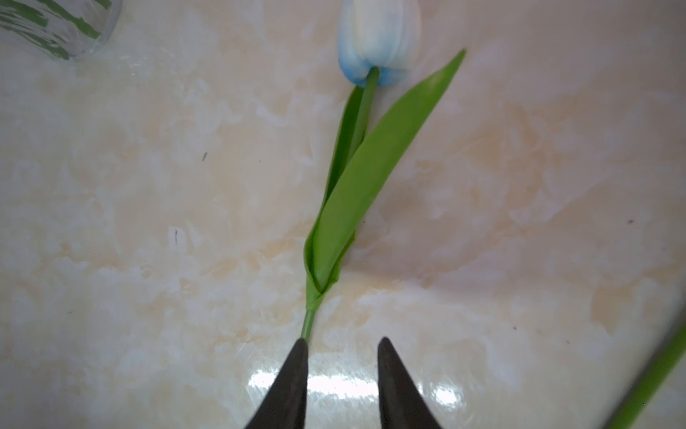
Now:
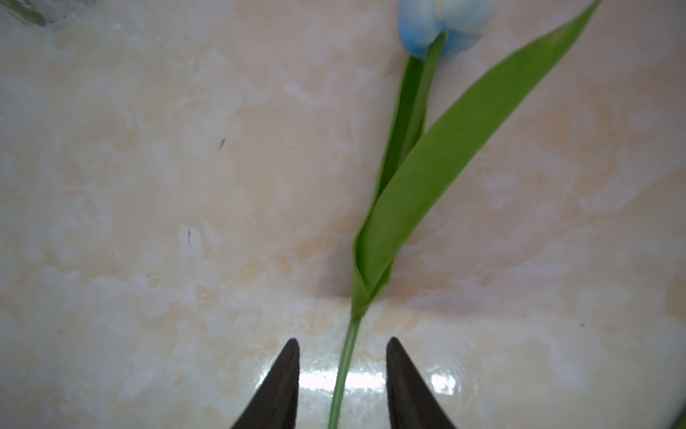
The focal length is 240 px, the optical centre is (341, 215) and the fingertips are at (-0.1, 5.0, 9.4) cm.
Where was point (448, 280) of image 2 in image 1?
[394, 281]
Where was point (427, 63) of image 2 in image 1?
[365, 92]
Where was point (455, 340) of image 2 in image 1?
[399, 337]
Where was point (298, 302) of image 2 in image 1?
[265, 295]
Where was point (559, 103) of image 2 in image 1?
[489, 126]
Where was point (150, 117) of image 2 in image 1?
[148, 134]
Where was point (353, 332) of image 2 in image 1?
[308, 324]
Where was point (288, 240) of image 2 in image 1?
[257, 241]
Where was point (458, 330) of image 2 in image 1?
[402, 327]
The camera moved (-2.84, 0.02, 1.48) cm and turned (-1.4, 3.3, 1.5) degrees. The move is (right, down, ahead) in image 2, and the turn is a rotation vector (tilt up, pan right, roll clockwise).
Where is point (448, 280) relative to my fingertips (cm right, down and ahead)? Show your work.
In image 1: (394, 281)
Lens distortion: small
Corrected for the turn = (394, 281) rotated by (1.4, -3.3, -1.5) degrees = (381, 273)
Disparity in x = 381 - 448 = -67 px
Pixels from centre = 381 - 341 = 40 px
Depth = (focal length * move right - pixels from centre * move ahead) / disparity = (240 * (-2.84) - 40 * 1.48) / (-67) = (-681.6 - 59.2) / (-67) = -740.8 / (-67) = 11.1 cm
Right of the camera ≈ 5.0 cm
Down from the camera ≈ 2.8 cm
From the fingertips = (right, down, depth) - fingertips = (5.0, 2.8, 11.1) - (-0.1, 5.0, 9.4) = (5.1, -2.2, 1.7) cm
Between the fingers? no
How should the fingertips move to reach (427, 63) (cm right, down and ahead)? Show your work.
In image 1: (365, 92)
Lens distortion: small
Corrected for the turn = (365, 92) rotated by (1.4, -3.3, -1.5) degrees = (348, 85)
Disparity in x = 348 - 427 = -79 px
Pixels from centre = 348 - 341 = 7 px
Depth = (focal length * move right - pixels from centre * move ahead) / disparity = (240 * (-2.84) - 7 * 1.48) / (-79) = (-681.6 - 10.36) / (-79) = -691.96 / (-79) = 8.8 cm
Right of the camera ≈ 3.1 cm
Down from the camera ≈ -5.2 cm
From the fingertips = (right, down, depth) - fingertips = (3.1, -5.2, 8.8) - (-0.1, 5.0, 9.4) = (3.2, -10.2, -0.6) cm
Between the fingers? no
